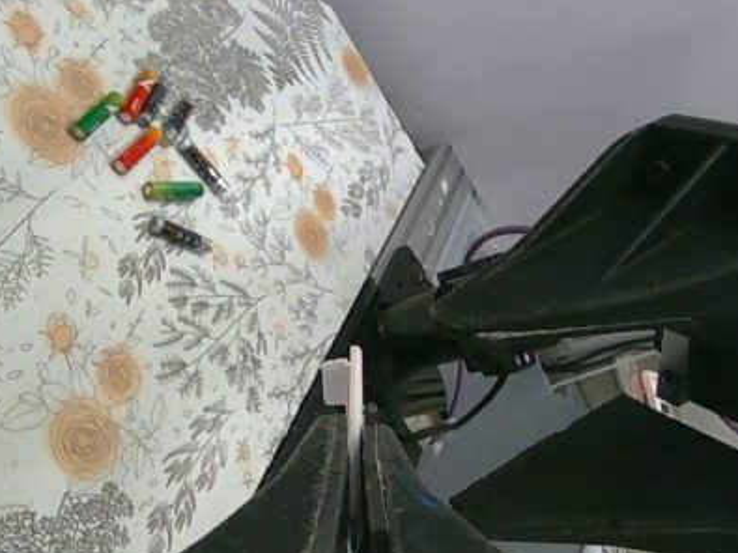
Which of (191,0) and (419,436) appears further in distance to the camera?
(419,436)

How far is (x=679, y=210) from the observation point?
169 mm

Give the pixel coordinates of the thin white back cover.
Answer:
[344, 378]

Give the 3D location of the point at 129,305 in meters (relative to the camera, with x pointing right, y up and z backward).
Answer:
(-0.135, -0.017, -0.411)

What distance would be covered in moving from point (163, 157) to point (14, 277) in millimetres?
139

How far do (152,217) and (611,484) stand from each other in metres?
0.333

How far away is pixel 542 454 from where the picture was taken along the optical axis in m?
0.204

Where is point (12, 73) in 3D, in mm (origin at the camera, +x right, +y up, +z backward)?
(-190, 107, -397)

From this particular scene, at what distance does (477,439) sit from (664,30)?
1.358ft

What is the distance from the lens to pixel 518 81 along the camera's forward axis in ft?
2.479

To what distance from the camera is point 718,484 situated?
18.7 centimetres

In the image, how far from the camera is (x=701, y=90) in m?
0.709

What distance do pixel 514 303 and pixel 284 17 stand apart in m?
0.540

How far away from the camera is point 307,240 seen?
0.568m

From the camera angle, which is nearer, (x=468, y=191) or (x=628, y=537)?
(x=628, y=537)

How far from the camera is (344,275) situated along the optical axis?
595mm

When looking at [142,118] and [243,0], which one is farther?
[243,0]

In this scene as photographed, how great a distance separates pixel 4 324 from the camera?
1.141 ft
